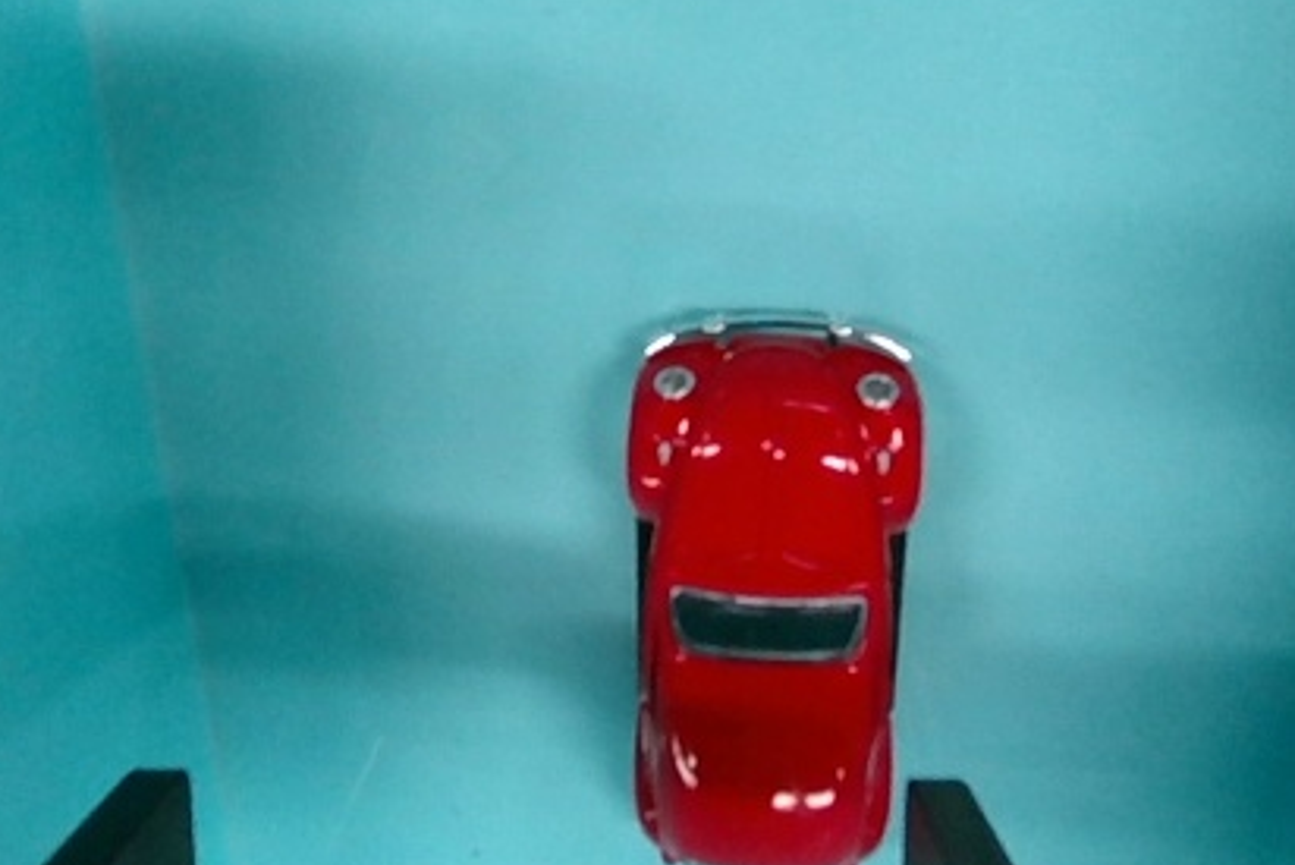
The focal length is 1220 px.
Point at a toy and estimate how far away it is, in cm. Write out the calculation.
Position in the image: (774, 451)
Edges: (639, 602), (900, 602)
Apparent span = 900 - 639 = 261 px
True span ≈ 3.9 cm
Distance from the camera = focal length × true span / apparent span = 1220 × 3.9 / 261 = 18.2 cm
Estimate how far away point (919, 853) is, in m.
0.138
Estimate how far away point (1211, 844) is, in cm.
23.1
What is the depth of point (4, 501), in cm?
18.4
